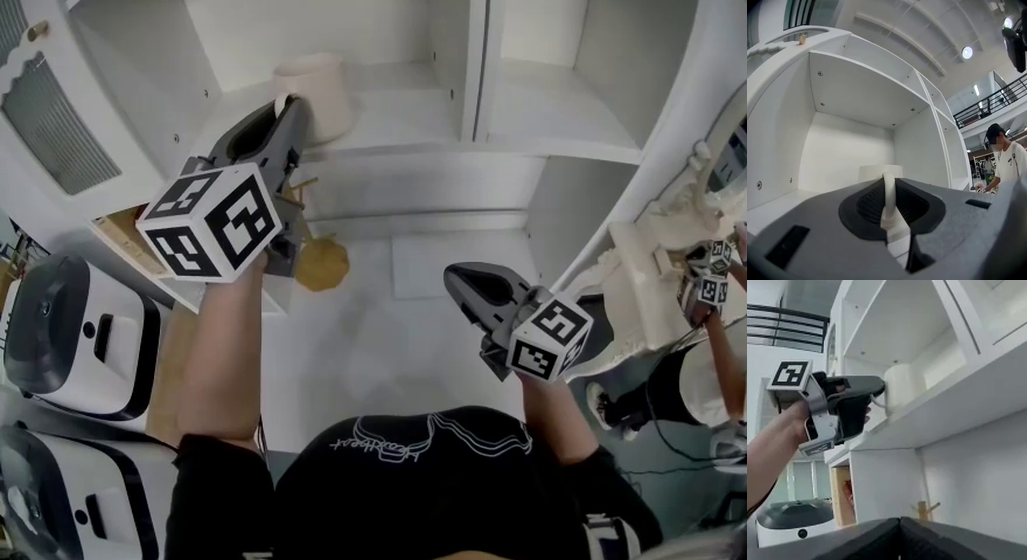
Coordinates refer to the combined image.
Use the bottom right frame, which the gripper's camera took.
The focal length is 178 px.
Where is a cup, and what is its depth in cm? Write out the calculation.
Pixel: (902, 384)
Edges: (886, 389), (923, 387)
Apparent size = √((923 − 886)² + (389 − 387)²) = 37 px
Real size ≈ 6.7 cm
Depth = focal length × real size / apparent size = 178 × 6.7 / 37 = 32.2 cm
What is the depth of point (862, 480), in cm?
46.7
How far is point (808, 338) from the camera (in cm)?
232.5
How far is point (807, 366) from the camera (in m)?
0.256
